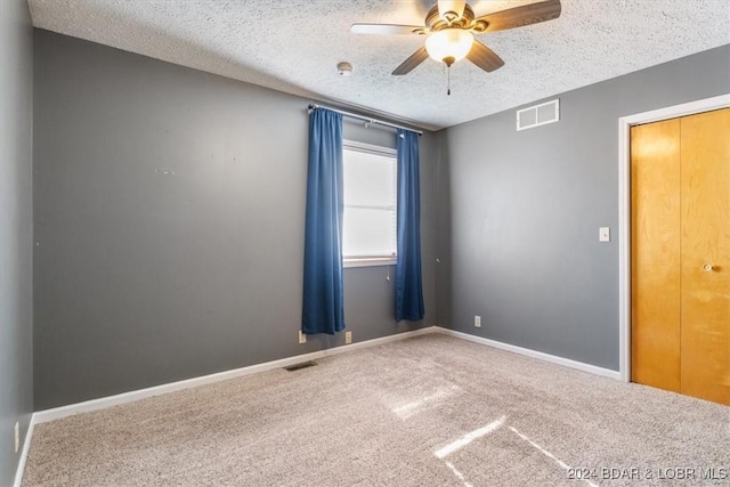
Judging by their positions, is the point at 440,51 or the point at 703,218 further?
the point at 703,218

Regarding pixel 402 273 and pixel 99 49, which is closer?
pixel 99 49

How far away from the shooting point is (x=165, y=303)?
2930mm

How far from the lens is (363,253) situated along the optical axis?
4.21 m

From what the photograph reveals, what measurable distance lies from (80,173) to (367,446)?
2.66m

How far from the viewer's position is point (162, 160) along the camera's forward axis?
293 centimetres

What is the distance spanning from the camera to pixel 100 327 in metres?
2.66

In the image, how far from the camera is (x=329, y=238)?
147 inches

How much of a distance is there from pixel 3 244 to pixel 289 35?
2033mm

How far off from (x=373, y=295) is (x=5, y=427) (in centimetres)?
312

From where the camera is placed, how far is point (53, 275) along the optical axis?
8.22 ft

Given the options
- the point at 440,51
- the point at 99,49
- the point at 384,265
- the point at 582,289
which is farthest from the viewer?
the point at 384,265

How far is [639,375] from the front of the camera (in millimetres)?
3127

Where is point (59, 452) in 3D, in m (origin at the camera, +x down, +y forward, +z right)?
(1.18, 2.10, -1.73)

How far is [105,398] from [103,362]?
261mm

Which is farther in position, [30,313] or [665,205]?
[665,205]

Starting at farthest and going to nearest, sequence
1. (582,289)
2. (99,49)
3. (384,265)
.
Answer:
(384,265)
(582,289)
(99,49)

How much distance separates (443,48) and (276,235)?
2.18 meters

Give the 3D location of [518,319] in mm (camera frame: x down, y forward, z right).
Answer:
(818, 3959, 1641)

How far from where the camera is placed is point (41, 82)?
2484mm

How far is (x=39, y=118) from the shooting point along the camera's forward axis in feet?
8.11

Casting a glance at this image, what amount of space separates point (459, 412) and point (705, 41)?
10.3 feet

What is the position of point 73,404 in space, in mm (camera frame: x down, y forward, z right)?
(1109, 2551, -2009)
